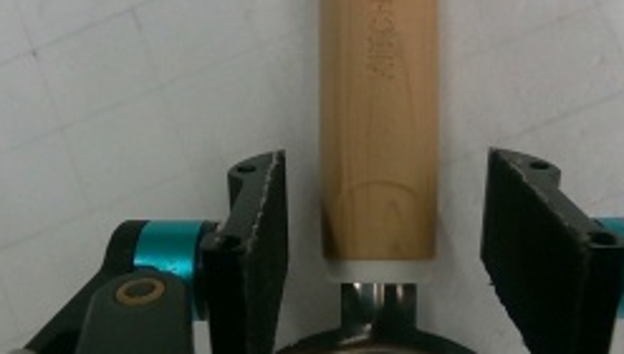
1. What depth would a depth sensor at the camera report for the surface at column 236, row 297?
The camera depth at the surface at column 236, row 297 is 6.7 centimetres.
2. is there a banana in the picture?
no, there isn't
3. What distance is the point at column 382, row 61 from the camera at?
The estimated depth of the point at column 382, row 61 from the camera is 10.3 centimetres.
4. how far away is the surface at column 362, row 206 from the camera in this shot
The distance from the camera to the surface at column 362, row 206 is 9.9 centimetres.
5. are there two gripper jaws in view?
yes, there are two
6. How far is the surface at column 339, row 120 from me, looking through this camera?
The range from the camera to the surface at column 339, row 120 is 10.6 centimetres.
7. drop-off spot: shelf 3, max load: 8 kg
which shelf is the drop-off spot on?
shelf 3
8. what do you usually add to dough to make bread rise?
yeast
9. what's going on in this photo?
a kitchen utensil with a wooden handle and a metal neck lies on a pale surface with faint lines, between the two dark jaws of a gripper.
